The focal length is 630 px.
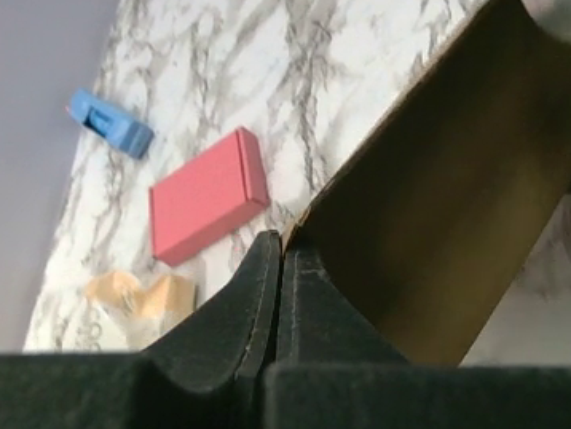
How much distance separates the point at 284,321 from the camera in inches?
3.61

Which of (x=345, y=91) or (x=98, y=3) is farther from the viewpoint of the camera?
(x=98, y=3)

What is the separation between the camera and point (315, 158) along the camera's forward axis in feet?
1.790

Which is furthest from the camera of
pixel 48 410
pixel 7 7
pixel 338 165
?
pixel 7 7

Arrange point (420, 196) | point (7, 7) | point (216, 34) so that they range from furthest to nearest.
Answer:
point (7, 7)
point (216, 34)
point (420, 196)

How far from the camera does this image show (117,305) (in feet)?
1.810

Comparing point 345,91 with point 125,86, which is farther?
point 125,86

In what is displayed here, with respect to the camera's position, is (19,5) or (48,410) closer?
(48,410)

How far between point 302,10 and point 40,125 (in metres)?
0.378

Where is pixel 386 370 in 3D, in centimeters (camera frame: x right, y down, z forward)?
(0.5, 0.8, 3.4)

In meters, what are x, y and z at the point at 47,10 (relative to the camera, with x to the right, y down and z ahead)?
(-0.309, -0.265, 0.803)

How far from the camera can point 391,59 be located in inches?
20.61

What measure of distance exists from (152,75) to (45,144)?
0.165 metres

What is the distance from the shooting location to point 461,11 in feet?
1.607

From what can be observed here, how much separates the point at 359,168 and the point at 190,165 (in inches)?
19.02

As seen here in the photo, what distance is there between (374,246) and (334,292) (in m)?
0.052

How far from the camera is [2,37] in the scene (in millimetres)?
754

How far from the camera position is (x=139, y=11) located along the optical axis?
2.728 feet

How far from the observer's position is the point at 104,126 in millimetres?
741

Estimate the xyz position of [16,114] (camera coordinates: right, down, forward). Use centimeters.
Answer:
(-32.6, -12.3, 76.6)

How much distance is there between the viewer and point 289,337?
0.278ft

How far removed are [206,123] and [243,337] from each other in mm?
591

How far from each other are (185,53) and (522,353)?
51.2cm
